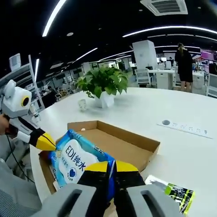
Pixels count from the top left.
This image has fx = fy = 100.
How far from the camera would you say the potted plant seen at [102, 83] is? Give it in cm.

60.8 centimetres

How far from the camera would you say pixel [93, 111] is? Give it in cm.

71.4 centimetres

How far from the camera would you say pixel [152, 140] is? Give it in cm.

26.4 centimetres

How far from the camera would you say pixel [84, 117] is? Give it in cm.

65.8 centimetres

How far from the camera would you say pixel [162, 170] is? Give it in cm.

19.8 centimetres

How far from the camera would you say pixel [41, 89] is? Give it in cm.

499.1 centimetres

